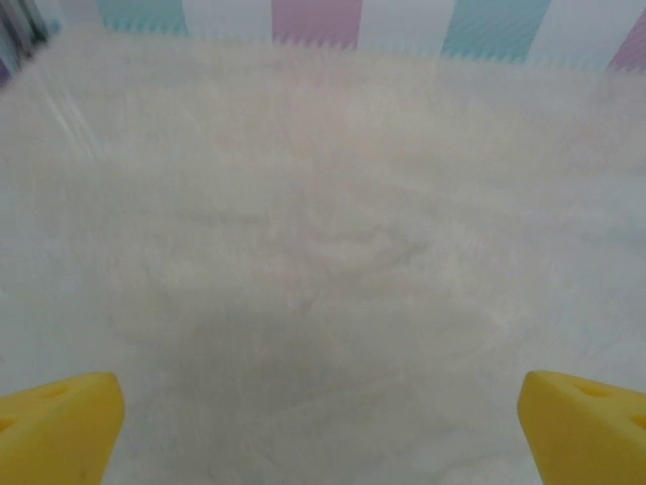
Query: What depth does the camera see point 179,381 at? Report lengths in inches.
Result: That's 7.3 in.
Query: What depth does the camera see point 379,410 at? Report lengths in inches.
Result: That's 7.1 in.
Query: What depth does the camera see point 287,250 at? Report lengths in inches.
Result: That's 9.2 in.
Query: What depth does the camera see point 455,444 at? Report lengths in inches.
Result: That's 6.9 in.
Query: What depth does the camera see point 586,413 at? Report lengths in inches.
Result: That's 2.8 in.
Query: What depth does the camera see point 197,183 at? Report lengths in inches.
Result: That's 10.3 in.
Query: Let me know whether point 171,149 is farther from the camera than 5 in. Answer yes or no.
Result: Yes.
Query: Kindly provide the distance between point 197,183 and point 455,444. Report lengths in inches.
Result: My estimate is 8.3 in.
